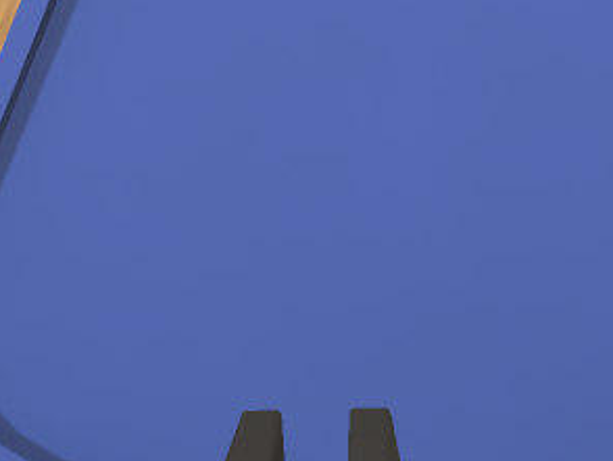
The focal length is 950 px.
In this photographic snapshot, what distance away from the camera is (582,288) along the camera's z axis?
0.887ft

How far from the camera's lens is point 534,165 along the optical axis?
0.261 metres

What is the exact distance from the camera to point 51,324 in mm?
284

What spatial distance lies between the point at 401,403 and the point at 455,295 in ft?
0.125

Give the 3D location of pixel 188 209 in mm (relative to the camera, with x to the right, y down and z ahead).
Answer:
(-33, -6, 271)

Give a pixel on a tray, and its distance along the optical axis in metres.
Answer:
[463, 157], 0.261 metres

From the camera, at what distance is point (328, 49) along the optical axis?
25.5 cm

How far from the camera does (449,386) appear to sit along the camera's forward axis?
0.282 m

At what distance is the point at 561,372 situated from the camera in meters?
0.278

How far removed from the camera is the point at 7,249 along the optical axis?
27.8 centimetres

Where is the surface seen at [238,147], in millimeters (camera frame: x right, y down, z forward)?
(-19, -23, 265)

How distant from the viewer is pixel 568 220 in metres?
0.265
